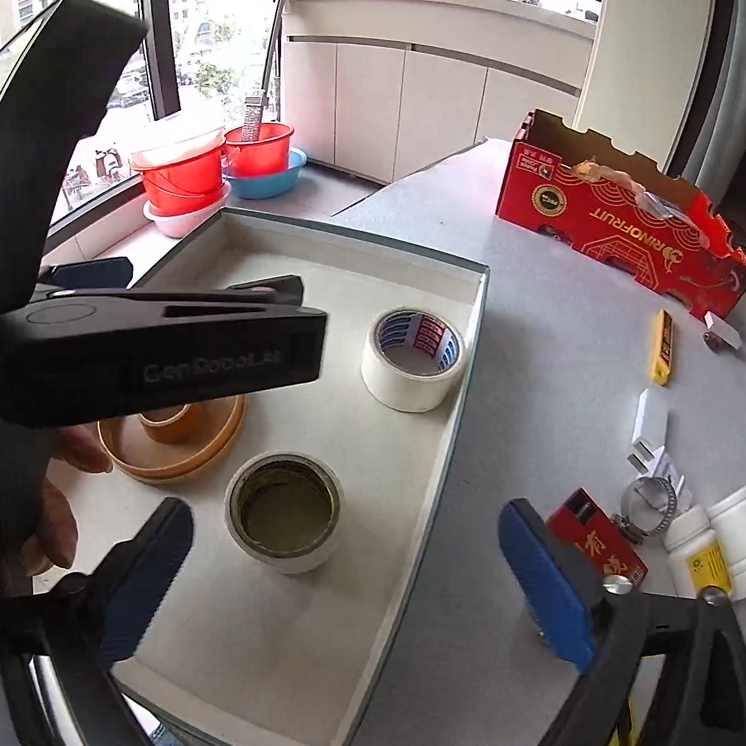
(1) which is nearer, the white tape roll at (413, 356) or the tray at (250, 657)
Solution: tray
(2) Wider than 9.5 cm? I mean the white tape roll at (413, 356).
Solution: no
